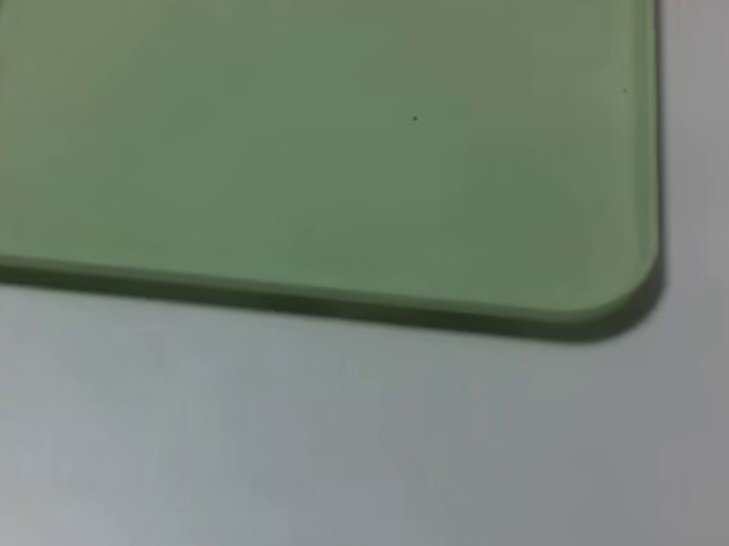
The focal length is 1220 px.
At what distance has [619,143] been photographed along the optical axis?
459 mm

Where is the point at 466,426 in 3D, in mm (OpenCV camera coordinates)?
(33, 49, 394)

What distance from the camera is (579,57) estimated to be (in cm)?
48.2

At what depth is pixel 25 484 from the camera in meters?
0.376

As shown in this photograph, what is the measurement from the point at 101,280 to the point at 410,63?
0.490ft

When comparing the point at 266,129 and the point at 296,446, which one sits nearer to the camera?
the point at 296,446

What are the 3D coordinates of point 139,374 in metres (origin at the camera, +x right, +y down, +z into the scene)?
(-0.074, 0.034, 0.400)

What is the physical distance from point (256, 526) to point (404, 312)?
91 mm

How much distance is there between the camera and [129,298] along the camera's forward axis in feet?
1.364

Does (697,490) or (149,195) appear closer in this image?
(697,490)

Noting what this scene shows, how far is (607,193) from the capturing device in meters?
0.446

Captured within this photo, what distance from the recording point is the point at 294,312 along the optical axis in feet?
1.361

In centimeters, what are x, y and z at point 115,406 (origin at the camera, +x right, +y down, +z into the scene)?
(-8.1, 4.4, 39.3)

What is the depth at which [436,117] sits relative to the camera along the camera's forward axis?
46.3cm

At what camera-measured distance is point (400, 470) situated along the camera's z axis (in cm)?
38.4

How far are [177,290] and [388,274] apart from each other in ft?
0.240

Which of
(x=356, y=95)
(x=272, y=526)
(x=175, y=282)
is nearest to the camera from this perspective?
(x=272, y=526)

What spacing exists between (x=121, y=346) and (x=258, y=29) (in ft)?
0.496

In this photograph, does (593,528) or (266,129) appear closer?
(593,528)

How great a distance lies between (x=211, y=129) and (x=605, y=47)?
0.156m

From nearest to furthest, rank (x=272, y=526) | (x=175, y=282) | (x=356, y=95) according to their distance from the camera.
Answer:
(x=272, y=526) → (x=175, y=282) → (x=356, y=95)

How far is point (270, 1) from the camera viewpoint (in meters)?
0.495

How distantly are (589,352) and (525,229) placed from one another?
5.1 cm
